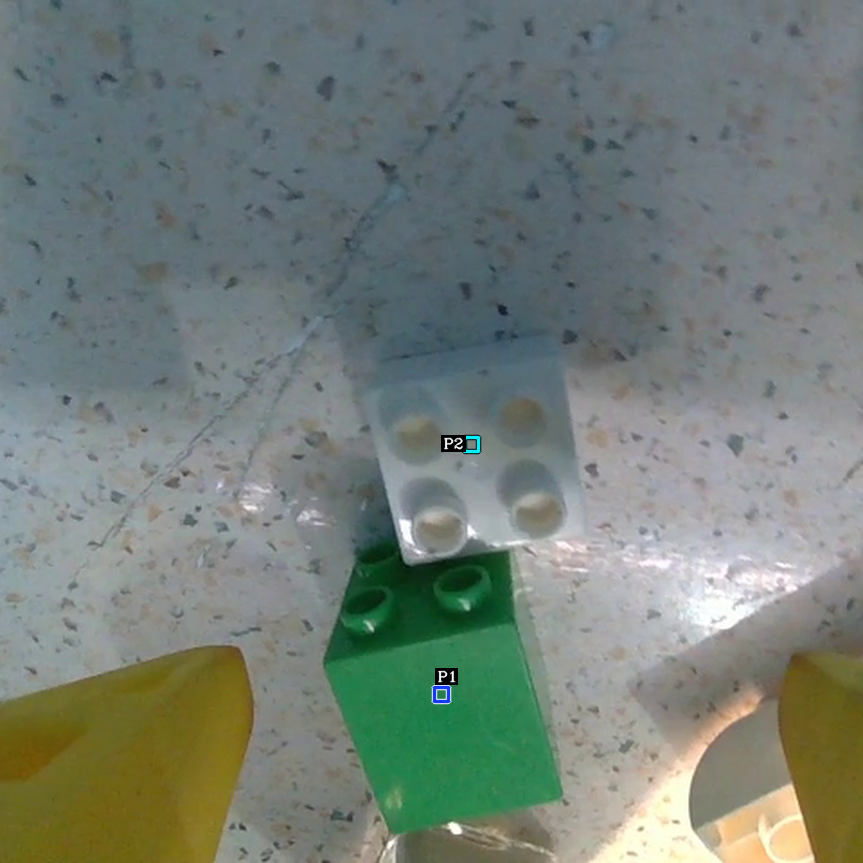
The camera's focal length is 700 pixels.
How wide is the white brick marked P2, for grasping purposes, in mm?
31 millimeters

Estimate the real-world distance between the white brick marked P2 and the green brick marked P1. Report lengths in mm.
41 millimeters

